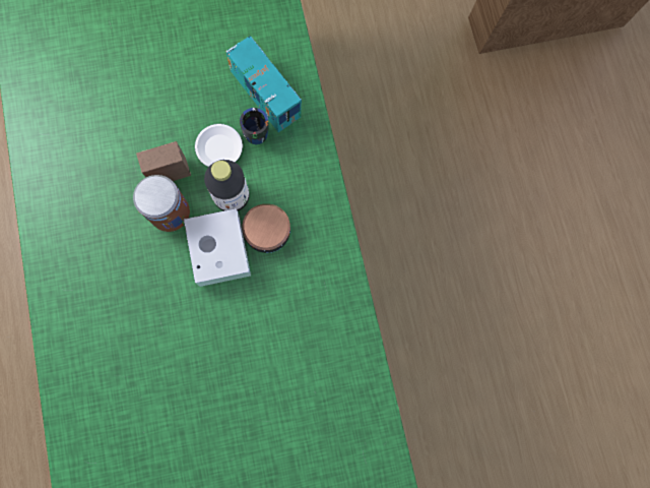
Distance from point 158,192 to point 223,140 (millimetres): 192 millimetres
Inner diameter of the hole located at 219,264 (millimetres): 13 millimetres
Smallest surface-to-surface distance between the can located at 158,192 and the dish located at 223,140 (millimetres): 71 millimetres
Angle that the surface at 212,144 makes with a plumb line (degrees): 89°
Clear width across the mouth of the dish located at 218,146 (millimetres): 79 millimetres
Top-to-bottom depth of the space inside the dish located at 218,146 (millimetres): 12 millimetres
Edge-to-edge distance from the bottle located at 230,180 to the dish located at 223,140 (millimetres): 16 millimetres
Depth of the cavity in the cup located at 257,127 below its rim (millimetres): 59 millimetres
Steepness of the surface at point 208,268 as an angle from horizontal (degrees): 0°
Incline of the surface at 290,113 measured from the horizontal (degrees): 89°
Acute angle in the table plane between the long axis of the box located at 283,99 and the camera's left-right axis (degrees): 53°
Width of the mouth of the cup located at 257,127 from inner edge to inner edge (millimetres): 41 millimetres
